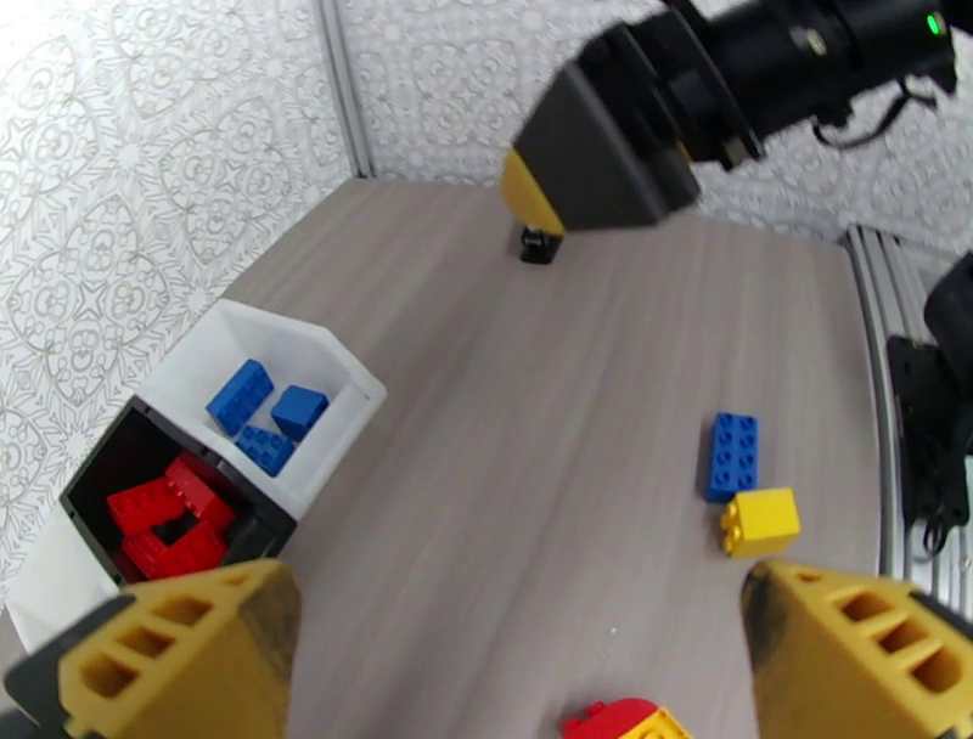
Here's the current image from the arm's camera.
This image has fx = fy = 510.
**Question:** To slide the yellow brick at (761,522) to the horizontal centre of the photo, which way should it move, left or right?
**Answer:** Left

**Question:** Which direction, left or right, would you tug the yellow brick at (761,522) to get it nearer the middle of the image?
**Answer:** Left

